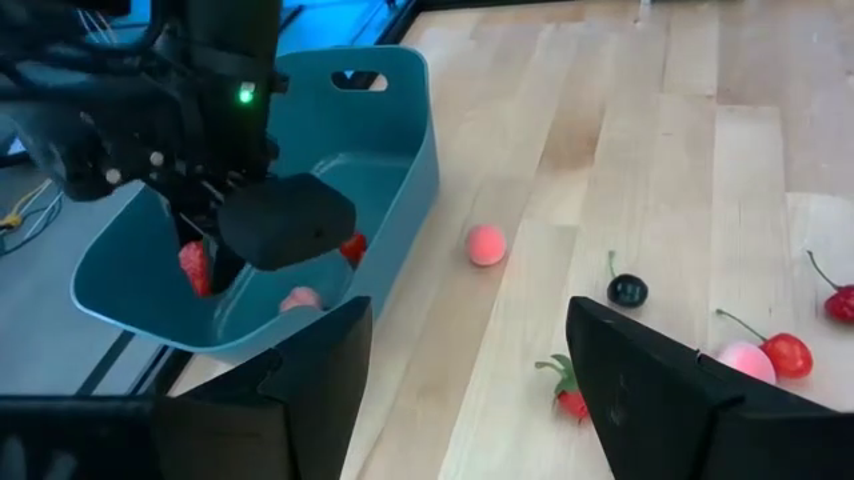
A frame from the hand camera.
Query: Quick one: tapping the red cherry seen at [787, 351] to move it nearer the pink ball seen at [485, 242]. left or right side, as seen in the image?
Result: Right.
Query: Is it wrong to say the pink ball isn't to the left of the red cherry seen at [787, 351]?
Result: Yes.
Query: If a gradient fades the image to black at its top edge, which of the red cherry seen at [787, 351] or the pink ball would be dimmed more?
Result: The pink ball.
